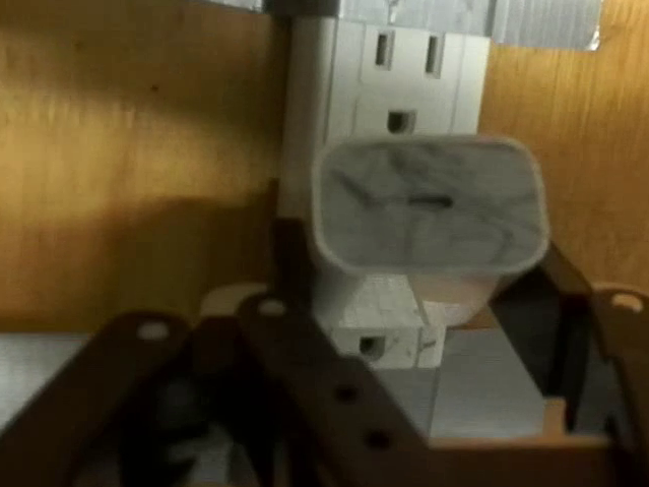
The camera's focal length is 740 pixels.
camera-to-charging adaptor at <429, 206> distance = 14.1 centimeters
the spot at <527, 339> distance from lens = 14.7 centimeters
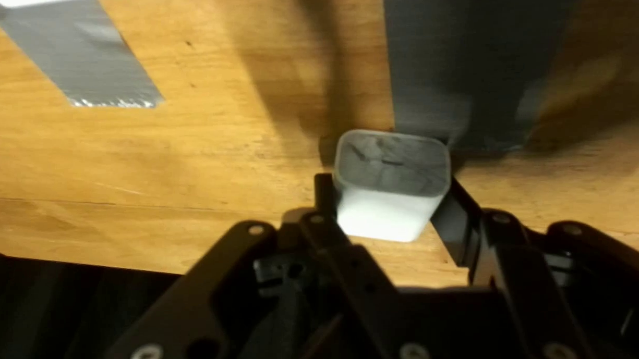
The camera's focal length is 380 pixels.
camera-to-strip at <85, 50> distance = 13.9 centimeters
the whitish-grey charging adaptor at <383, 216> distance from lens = 15.1 centimeters
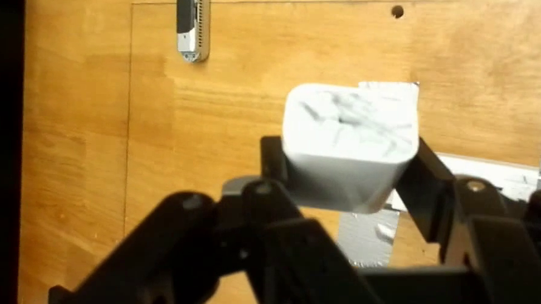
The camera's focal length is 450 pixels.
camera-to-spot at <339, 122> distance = 14.7 centimeters
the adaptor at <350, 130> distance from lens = 14.5 centimeters
